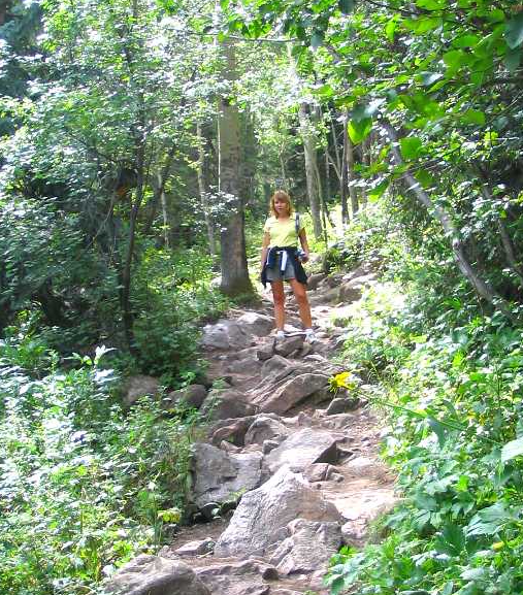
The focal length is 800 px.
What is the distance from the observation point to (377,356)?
819 cm

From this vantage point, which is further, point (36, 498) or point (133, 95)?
point (133, 95)

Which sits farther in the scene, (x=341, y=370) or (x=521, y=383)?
(x=341, y=370)

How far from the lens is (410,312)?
7.70 m

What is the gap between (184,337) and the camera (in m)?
10.0

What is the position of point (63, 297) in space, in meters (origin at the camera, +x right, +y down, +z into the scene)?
(-2.74, 0.00, 10.99)

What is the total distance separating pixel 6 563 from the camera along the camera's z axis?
4.21 m

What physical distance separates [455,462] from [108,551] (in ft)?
7.86

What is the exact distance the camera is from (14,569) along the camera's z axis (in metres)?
4.22

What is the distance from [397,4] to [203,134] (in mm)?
22879

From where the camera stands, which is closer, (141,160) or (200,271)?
(141,160)

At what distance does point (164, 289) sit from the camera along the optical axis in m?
11.2

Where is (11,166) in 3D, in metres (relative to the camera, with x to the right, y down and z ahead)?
(-3.12, -1.64, 9.88)

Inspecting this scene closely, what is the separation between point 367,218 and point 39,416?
545cm

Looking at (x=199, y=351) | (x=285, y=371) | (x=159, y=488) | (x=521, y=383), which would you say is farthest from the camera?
(x=199, y=351)

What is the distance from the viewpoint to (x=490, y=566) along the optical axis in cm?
305

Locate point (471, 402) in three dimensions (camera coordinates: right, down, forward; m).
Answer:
(1.24, 0.62, 4.72)

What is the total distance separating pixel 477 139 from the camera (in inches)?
241

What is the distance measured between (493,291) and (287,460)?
2.17 meters

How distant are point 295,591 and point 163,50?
727cm

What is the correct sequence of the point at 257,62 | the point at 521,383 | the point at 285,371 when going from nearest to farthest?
the point at 521,383, the point at 285,371, the point at 257,62

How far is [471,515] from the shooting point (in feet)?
12.4

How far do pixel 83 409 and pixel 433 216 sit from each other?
364 centimetres
